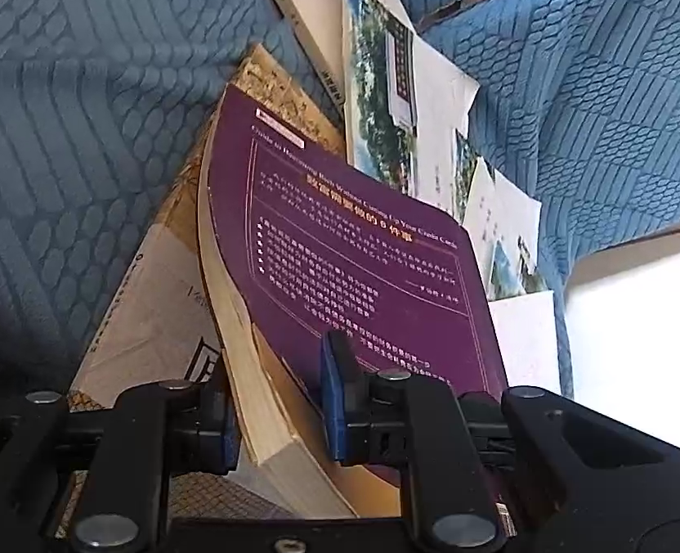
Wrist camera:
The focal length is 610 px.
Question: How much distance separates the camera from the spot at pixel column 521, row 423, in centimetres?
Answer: ~8.8 centimetres

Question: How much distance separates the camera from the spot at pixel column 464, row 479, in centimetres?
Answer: ~7.2 centimetres

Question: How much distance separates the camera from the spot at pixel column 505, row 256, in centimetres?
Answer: ~53.4 centimetres

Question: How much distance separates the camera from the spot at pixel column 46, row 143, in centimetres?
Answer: ~20.8 centimetres

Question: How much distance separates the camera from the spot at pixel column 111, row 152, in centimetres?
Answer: ~23.3 centimetres

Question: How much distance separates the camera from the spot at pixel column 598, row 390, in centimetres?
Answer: ~72.7 centimetres

